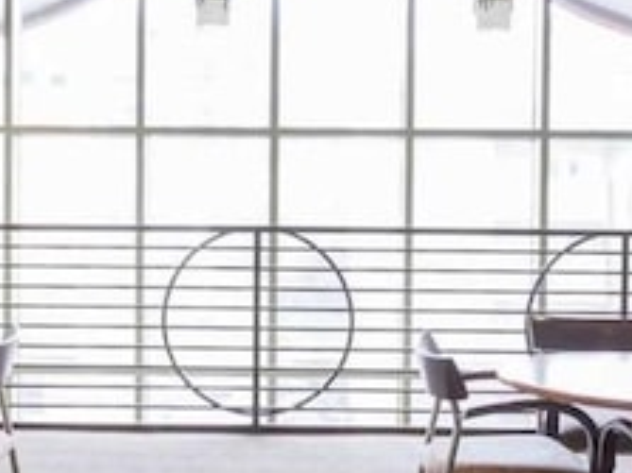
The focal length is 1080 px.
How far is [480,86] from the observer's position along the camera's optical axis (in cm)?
765

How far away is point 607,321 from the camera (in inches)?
158

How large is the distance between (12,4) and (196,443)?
12.5 ft

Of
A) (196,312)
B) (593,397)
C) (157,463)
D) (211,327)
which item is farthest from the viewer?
(196,312)

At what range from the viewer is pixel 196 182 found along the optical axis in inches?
301

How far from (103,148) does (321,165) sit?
5.09 ft

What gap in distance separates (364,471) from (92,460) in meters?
1.26

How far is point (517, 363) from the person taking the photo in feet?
11.3

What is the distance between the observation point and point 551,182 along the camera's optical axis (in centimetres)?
767

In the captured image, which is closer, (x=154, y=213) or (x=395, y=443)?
(x=395, y=443)

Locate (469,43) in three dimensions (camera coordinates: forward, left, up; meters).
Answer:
(7.64, -1.06, 1.34)

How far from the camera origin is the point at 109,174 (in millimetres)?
7611

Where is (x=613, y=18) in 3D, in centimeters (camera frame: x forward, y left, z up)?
(772, -208, 153)

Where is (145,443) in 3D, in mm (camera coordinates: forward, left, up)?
(5322, 853, -1036)

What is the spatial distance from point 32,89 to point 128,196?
3.36 ft

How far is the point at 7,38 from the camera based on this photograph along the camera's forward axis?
7.58 metres

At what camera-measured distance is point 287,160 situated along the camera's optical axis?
7.63m

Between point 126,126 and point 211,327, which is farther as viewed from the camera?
point 126,126

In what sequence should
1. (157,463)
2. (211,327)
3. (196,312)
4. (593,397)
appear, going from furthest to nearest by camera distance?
(196,312) > (211,327) > (157,463) > (593,397)

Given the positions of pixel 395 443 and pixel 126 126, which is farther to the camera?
pixel 126 126

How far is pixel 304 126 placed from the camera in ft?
25.0

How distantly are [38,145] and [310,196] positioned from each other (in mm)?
1968

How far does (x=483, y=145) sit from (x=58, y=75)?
3.04 metres
